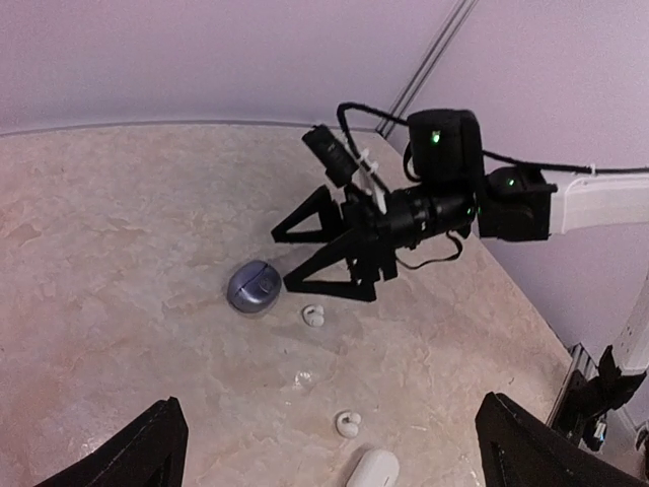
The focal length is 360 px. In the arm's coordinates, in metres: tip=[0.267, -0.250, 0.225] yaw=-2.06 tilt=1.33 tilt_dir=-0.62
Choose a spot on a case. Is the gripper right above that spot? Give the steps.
Case: at (253, 288)
Going straight down, the gripper lands: below the picture
Offset right in the picture: about 0.008 m
Offset up in the picture: about 0.197 m
Picture right, in the arm's axes = (cos(yaw), sin(yaw)) = (cos(-2.06), sin(-2.06)) = (-0.470, -0.883)
Picture up, in the arm's axes = (-sin(yaw), cos(yaw)) = (0.883, -0.470)
Move = offset right * picture right + offset up * picture up = 0.008 * (-0.470, -0.883) + 0.197 * (0.883, -0.470) = (0.170, -0.100) m
New position = tip + move = (0.267, -0.250) + (0.170, -0.100) = (0.437, -0.350) m
Distance to move = sqrt(0.170^2 + (-0.100)^2) = 0.197 m
Lined up (within 0.02 m)? 0.197 >= 0.02, so no
